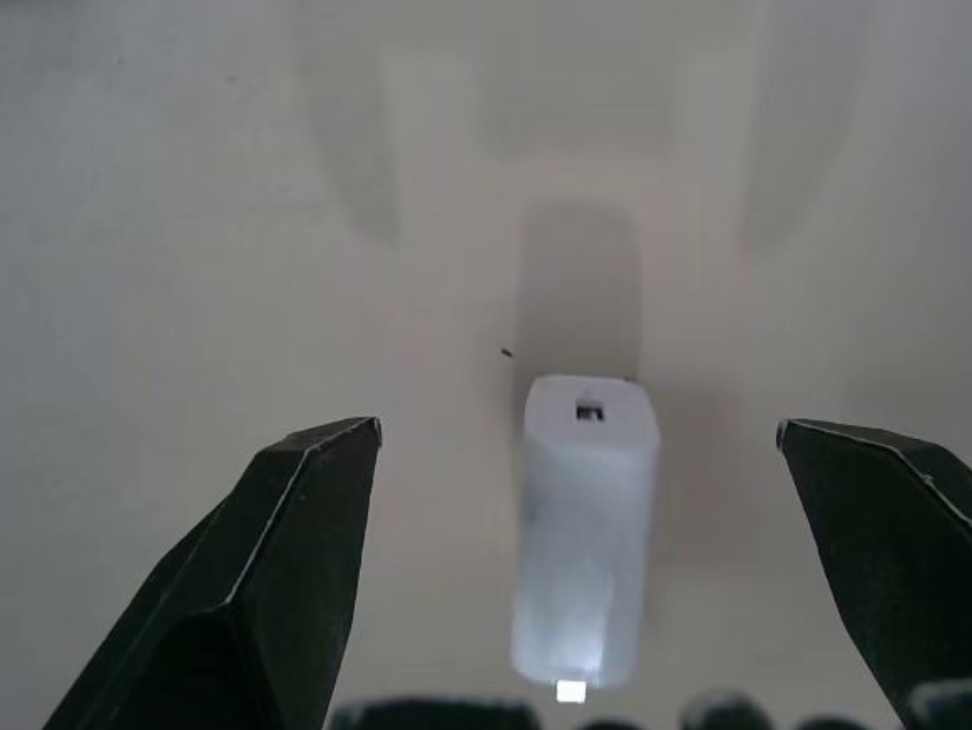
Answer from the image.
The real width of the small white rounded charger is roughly 2 centimetres.
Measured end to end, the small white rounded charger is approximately 6 centimetres.
